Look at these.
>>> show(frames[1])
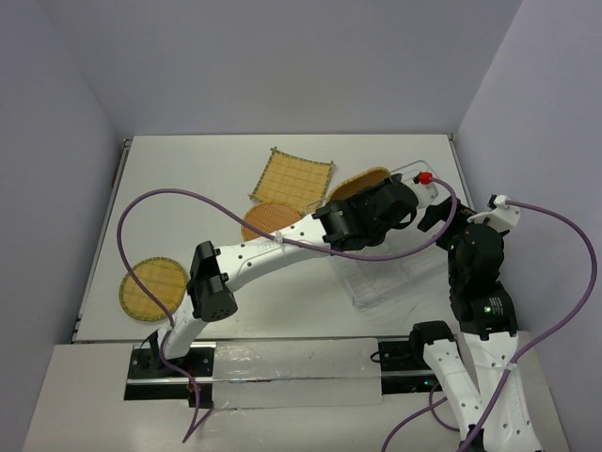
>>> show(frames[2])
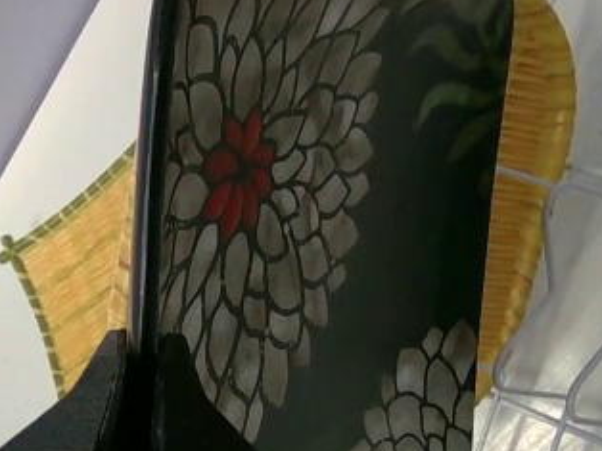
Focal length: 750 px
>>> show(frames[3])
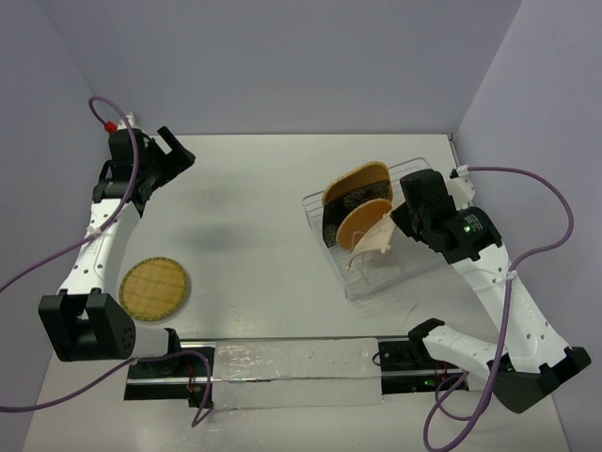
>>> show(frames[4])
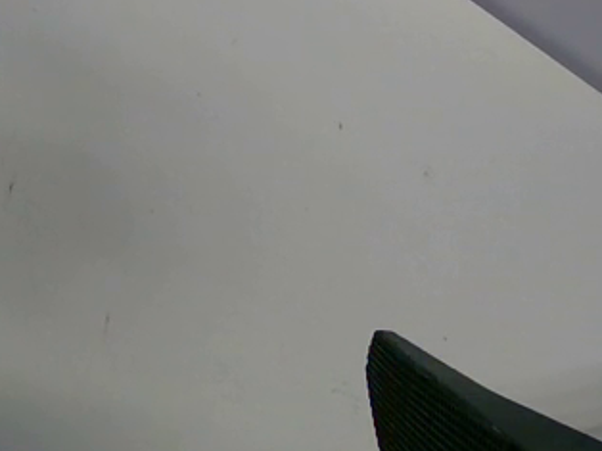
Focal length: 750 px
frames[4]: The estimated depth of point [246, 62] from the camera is 0.460 meters.
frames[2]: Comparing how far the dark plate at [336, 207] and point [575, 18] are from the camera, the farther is point [575, 18].
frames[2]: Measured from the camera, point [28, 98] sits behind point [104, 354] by 0.497 meters.
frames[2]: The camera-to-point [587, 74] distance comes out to 0.375 meters.
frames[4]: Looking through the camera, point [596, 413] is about 0.647 meters away.
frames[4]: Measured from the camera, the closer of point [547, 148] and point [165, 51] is point [165, 51].
